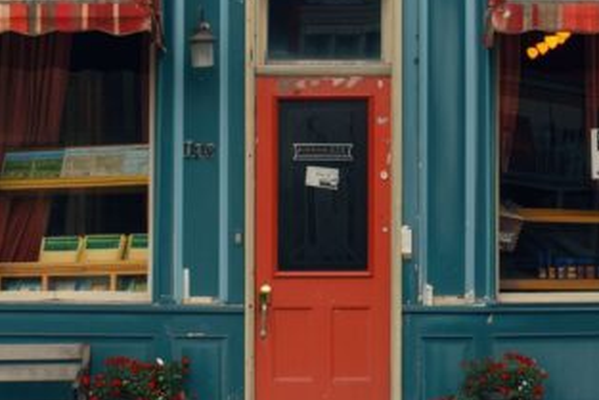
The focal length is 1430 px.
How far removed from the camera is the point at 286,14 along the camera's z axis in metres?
10.5

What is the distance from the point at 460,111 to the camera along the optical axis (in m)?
10.3

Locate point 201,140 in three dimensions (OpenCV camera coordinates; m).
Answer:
(-0.70, -0.43, 10.27)

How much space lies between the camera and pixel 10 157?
10.6m

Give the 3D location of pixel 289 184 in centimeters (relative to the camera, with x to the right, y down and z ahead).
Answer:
(-7, -11, 1038)

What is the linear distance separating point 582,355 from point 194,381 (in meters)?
2.78

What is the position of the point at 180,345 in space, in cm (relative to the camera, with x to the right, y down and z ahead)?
(-84, 104, 1024)

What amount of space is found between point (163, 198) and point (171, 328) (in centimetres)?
93

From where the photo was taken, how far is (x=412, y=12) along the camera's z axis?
33.7 feet

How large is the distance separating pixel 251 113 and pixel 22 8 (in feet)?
6.12

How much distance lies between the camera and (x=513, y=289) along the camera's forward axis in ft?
34.3

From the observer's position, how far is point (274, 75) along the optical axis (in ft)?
34.0

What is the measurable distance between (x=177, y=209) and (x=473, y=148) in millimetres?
2168

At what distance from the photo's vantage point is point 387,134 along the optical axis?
33.8 ft

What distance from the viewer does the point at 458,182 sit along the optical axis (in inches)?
403

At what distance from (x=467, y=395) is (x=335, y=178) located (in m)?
1.84

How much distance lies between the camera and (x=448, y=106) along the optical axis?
10.2 meters

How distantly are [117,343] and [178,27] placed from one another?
230cm
